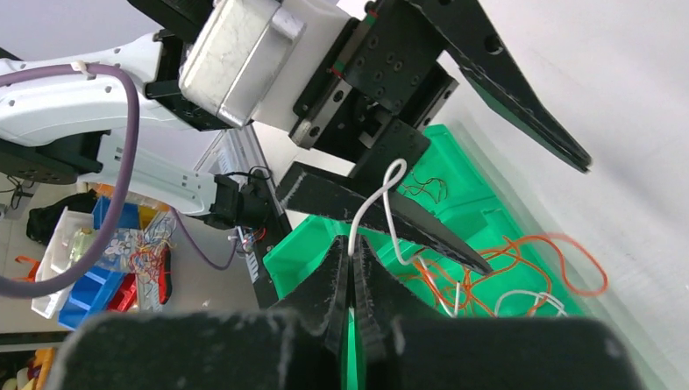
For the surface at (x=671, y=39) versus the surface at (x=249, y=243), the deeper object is the surface at (x=249, y=243).
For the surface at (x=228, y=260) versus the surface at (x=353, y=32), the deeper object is the surface at (x=228, y=260).
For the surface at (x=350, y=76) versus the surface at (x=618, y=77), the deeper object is the surface at (x=618, y=77).
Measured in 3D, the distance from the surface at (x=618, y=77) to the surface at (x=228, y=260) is 0.699 m.
